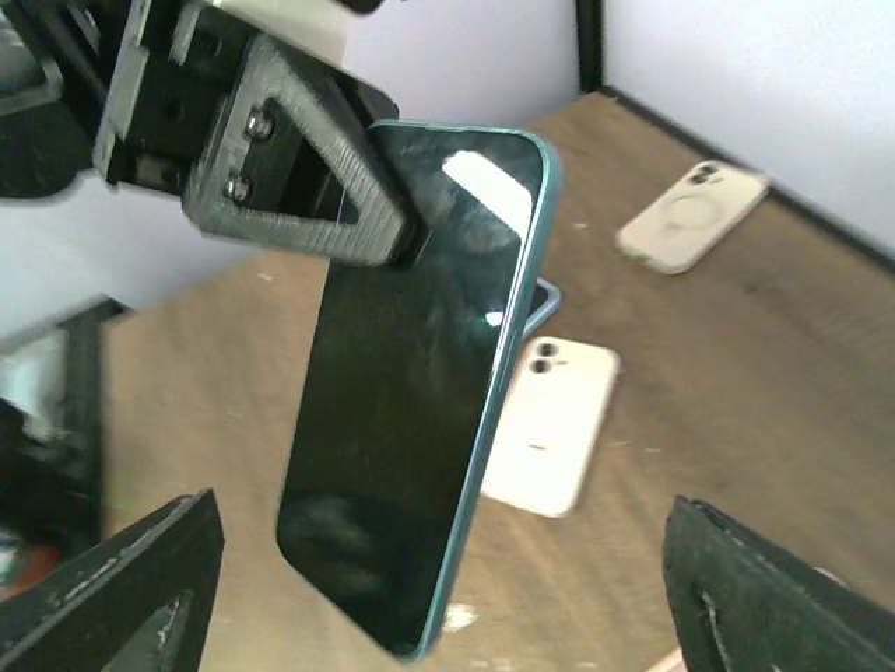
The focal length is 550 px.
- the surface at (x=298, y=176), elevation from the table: 12.0 inches
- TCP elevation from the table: 12.2 inches
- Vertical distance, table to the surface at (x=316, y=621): 0.0 inches
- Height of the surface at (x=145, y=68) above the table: 13.8 inches
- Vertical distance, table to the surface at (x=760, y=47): 4.4 inches
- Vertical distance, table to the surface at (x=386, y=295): 11.6 inches
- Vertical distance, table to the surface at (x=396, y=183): 12.4 inches
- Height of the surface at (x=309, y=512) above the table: 9.7 inches
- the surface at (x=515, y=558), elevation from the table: 0.0 inches
